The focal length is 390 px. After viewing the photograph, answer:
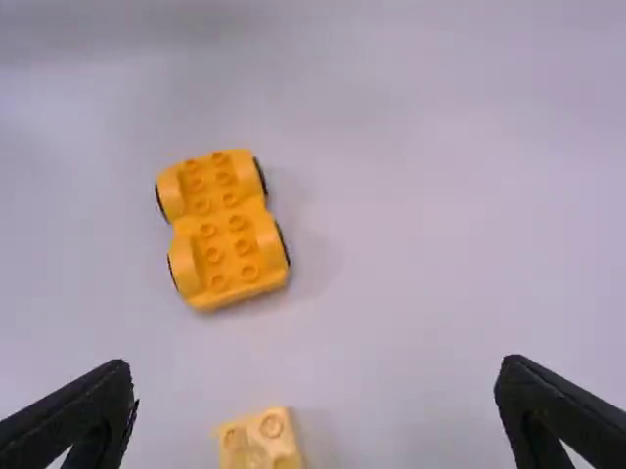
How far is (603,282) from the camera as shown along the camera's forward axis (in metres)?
0.213

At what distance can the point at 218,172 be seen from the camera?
221 mm

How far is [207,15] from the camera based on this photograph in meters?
0.344

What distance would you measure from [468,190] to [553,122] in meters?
0.095

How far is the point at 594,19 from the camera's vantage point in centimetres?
33.6

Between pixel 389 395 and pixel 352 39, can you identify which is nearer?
pixel 389 395

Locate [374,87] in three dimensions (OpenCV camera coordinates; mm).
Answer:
(46, -117, 294)

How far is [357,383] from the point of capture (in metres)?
0.189

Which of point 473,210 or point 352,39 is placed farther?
point 352,39

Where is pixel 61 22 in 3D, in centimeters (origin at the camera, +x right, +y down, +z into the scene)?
(-22.7, -19.4, 34.0)

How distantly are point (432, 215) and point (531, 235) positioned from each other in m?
0.059

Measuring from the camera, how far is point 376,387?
188mm

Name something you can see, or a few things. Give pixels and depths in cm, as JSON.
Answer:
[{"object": "small block", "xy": [260, 439], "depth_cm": 15.9}]

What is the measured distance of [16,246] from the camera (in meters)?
0.229

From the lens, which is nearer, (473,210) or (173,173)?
(173,173)

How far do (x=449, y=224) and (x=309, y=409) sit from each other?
13.4 cm

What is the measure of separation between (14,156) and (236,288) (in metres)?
0.202

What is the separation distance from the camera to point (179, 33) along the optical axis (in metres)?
0.331
